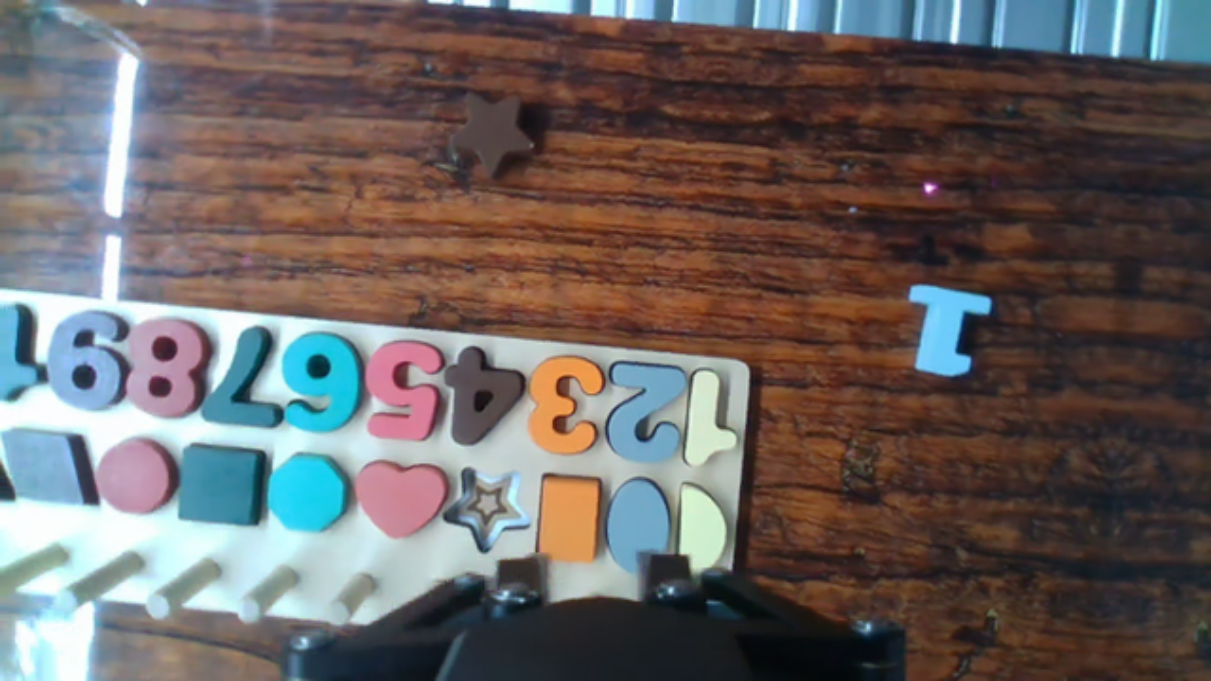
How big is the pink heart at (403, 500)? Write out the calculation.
Actual size ≈ 4.0 cm
Edge pixels: (359, 496), (442, 505)
Apparent size = √((442 − 359)² + (505 − 496)²) = 83 px
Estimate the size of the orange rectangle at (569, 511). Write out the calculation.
Actual size ≈ 4.0 cm
Edge pixels: (566, 561), (572, 478)
Apparent size = √((572 − 566)² + (561 − 478)²) = 83 px
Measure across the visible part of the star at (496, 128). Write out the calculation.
Actual size ≈ 3.3 cm
Edge pixels: (484, 166), (507, 99)
Apparent size = √((507 − 484)² + (166 − 99)²) = 71 px
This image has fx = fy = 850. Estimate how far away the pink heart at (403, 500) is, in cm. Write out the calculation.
Distance from the camera = focal length × actual size / apparent size = 850 × 4.0 / 83 = 41.0 cm
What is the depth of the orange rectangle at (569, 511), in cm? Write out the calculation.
Distance from the camera = focal length × actual size / apparent size = 850 × 4.0 / 83 = 41.0 cm
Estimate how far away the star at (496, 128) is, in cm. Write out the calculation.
Distance from the camera = focal length × actual size / apparent size = 850 × 3.3 / 71 = 39.5 cm
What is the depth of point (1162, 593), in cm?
42.6
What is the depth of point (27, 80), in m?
0.42
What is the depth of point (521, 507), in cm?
41.7
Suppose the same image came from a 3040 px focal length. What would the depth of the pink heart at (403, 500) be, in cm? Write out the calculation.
Distance from the camera = focal length × actual size / apparent size = 3040 × 4.0 / 83 = 146.5 cm
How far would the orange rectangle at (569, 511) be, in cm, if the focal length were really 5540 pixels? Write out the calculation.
Distance from the camera = focal length × actual size / apparent size = 5540 × 4.0 / 83 = 267.0 cm
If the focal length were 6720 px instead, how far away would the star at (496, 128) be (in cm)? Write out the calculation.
Distance from the camera = focal length × actual size / apparent size = 6720 × 3.3 / 71 = 312.3 cm
